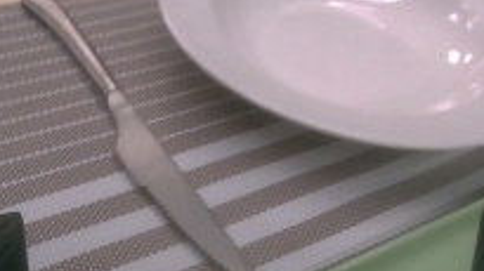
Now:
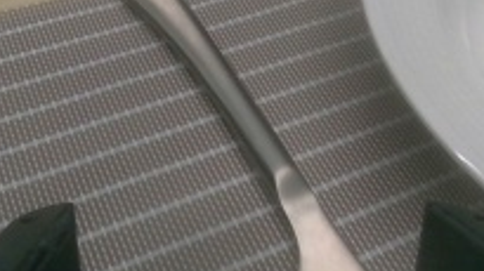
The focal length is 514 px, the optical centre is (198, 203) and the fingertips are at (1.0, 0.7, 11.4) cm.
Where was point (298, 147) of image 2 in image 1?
[128, 86]
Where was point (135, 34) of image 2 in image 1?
[31, 28]
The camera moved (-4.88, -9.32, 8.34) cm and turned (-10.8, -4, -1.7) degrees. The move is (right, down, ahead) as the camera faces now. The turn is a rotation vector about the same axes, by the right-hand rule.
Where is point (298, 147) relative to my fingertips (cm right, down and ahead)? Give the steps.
Same point in image 1: (128, 86)
Lens distortion: small
With the camera's turn undone = (128, 86) rotated by (10.8, 4, 1.7) degrees = (166, -22)
Parallax in y = -22 - 147 = -169 px
Pixels from centre = -22 - 203 = -225 px
Depth = (focal length · move down - pixels from centre · move ahead) / parallax = (514 · (-9.32) - (-225) · 8.34) / (-169) = (-4790.48 - (-1876.5)) / (-169) = -2913.98 / (-169) = 17.2 cm
Right of the camera = (x - centre x) · depth / focal length = (298 - 198) · 17.2 / 514 = 3.3 cm
Down from the camera = (y - centre y) · depth / focal length = (147 - 203) · 17.2 / 514 = -1.9 cm
From the fingertips = (right, down, depth) - fingertips = (3.3, -1.9, 17.2) - (1.0, 0.7, 11.4) = (2.3, -2.6, 5.8) cm
Between the fingers? no
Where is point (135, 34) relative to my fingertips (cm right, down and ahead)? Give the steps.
Same point in image 1: (31, 28)
Lens distortion: small
With the camera's turn undone = (31, 28) rotated by (10.8, 4, 1.7) degrees = (64, -89)
Parallax in y = -89 - 34 = -123 px
Pixels from centre = -89 - 203 = -292 px
Depth = (focal length · move down - pixels from centre · move ahead) / parallax = (514 · (-9.32) - (-292) · 8.34) / (-123) = (-4790.48 - (-2435.28)) / (-123) = -2355.2 / (-123) = 19.1 cm
Right of the camera = (x - centre x) · depth / focal length = (135 - 198) · 19.1 / 514 = -2.3 cm
Down from the camera = (y - centre y) · depth / focal length = (34 - 203) · 19.1 / 514 = -6.3 cm
From the fingertips = (right, down, depth) - fingertips = (-2.3, -6.3, 19.1) - (1.0, 0.7, 11.4) = (-3.3, -7.0, 7.7) cm
Between the fingers? no
